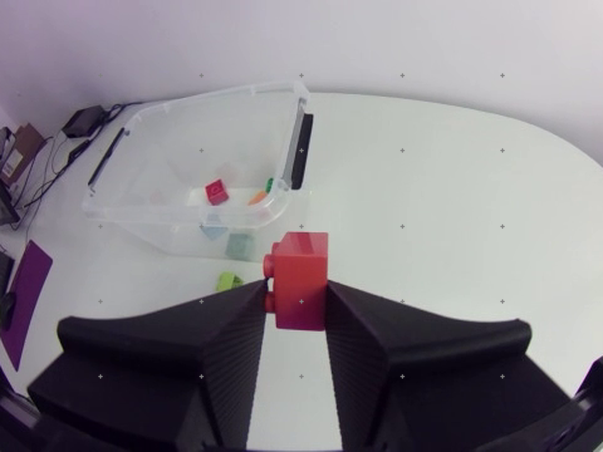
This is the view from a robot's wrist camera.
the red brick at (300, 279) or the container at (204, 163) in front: the red brick
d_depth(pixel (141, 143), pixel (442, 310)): 2.8 in
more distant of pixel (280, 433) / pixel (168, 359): pixel (280, 433)
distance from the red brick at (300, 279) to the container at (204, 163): 15.5 in
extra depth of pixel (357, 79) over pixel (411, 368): 19.0 in
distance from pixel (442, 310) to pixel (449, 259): 2.8 in
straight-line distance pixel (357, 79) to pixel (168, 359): 23.5 in
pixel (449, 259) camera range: 13.3 in
